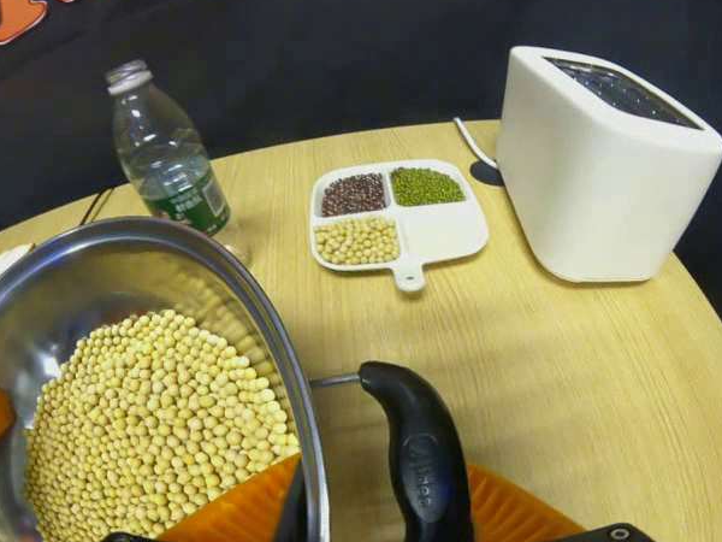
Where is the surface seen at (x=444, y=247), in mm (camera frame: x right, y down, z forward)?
(68, -22, 306)

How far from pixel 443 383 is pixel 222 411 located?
138mm

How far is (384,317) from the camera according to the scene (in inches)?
11.02

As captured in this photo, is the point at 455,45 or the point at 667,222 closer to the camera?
the point at 667,222

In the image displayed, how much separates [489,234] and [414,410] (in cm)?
24.9

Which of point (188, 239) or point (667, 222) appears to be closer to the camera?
point (188, 239)

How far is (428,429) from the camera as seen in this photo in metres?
0.113

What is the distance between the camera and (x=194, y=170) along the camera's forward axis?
252 mm

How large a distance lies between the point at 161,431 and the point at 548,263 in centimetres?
28.7

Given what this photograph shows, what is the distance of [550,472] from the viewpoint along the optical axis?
0.176 meters

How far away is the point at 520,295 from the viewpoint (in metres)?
0.276

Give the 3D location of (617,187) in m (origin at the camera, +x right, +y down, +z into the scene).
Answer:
(0.162, -0.063, 0.200)

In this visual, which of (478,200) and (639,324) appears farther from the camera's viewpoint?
(478,200)

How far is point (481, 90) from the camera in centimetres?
52.3

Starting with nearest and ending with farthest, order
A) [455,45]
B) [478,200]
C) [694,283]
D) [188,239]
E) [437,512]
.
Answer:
1. [437,512]
2. [188,239]
3. [694,283]
4. [478,200]
5. [455,45]

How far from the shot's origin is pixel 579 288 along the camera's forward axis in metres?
0.273

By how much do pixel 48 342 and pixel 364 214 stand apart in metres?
0.282

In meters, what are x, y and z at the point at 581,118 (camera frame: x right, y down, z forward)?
(0.136, -0.109, 0.193)

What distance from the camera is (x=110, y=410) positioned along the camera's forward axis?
173mm

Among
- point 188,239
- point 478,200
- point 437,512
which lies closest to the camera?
point 437,512

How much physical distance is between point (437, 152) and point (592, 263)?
270 mm

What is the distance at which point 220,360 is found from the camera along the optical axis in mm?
191

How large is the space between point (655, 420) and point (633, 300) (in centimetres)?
11.5
